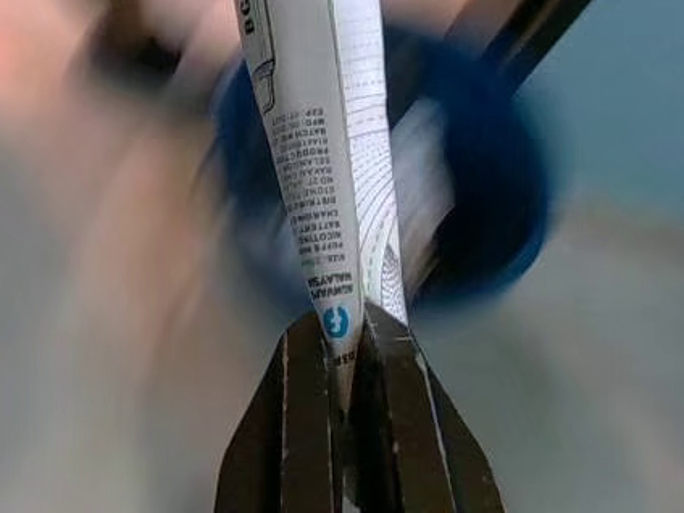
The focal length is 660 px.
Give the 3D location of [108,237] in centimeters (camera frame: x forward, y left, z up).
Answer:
(73.1, 26.6, 2.1)

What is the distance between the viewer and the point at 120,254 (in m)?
0.727

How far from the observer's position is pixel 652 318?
2.705ft

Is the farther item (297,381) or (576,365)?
(576,365)

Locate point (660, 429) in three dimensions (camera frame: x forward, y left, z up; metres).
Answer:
(0.801, -0.369, -0.201)

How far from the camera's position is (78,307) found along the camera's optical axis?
0.711 metres

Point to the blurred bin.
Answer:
(491, 176)

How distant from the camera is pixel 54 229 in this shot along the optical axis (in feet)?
2.391

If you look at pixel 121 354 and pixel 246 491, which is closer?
pixel 246 491

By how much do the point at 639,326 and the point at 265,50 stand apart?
82.6cm

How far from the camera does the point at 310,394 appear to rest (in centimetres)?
8.1

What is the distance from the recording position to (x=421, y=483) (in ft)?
0.237

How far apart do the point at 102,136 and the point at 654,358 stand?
0.717 m

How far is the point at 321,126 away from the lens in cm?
9.0

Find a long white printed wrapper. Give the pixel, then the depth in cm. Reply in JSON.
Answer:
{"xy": [313, 71], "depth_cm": 8.9}

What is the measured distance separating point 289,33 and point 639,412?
2.699 feet

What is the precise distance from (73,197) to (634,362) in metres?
0.689

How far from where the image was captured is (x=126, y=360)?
2.283 feet
